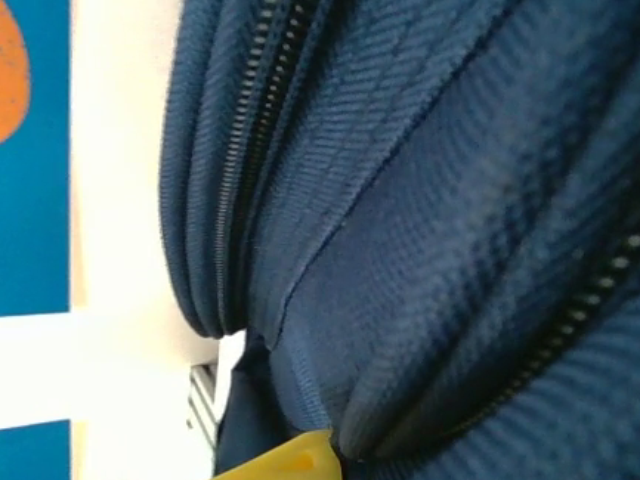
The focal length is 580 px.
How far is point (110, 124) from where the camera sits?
52.8cm

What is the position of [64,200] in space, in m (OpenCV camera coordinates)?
(-0.228, -0.035, 0.534)

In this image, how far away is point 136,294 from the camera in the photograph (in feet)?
1.945

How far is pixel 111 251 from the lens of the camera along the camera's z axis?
56.7 cm

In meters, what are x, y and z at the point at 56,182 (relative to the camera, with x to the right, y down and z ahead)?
(-0.231, -0.051, 0.527)

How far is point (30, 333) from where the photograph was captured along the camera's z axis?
56.2 centimetres

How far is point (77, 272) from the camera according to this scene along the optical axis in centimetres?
56.1

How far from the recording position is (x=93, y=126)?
1.718 ft

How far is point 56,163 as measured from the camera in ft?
1.712

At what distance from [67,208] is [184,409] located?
0.269 m

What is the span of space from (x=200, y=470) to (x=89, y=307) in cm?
21.9

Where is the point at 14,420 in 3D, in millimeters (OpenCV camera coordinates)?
(-301, 178, 585)

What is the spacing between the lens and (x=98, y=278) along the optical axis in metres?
0.572

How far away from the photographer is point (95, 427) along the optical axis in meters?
0.628
